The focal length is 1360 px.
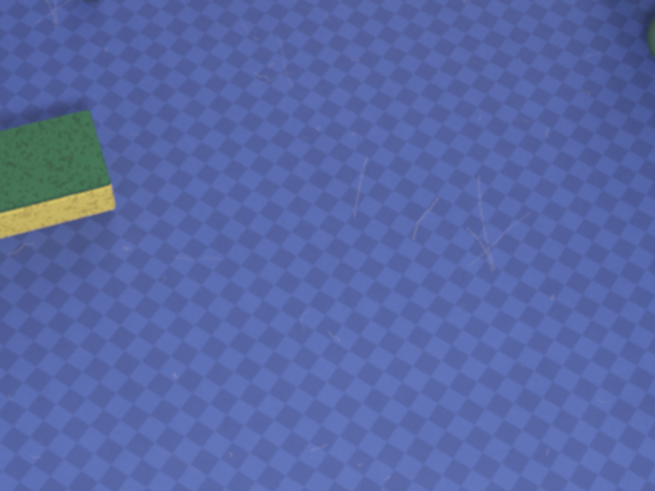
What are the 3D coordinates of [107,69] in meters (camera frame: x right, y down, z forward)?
(-0.151, -0.120, 0.932)

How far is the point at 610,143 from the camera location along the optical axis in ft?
2.994

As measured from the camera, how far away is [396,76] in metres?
0.936

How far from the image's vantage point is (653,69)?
944mm

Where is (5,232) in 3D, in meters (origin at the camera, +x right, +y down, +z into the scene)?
(-0.204, -0.008, 0.857)

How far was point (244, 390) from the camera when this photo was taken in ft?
2.673

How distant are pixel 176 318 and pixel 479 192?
0.707 feet

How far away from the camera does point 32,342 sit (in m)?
0.827

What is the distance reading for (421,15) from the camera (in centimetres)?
96.3

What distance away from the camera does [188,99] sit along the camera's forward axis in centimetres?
92.2

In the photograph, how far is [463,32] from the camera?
95.7 centimetres
